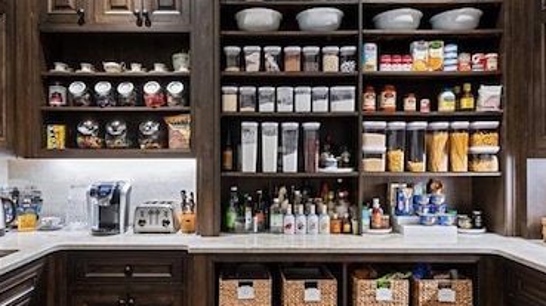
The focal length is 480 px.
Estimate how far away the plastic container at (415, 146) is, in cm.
292.0
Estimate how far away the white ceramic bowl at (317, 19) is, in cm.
282.8
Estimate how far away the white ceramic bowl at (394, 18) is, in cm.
282.8
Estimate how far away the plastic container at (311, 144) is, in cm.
288.5
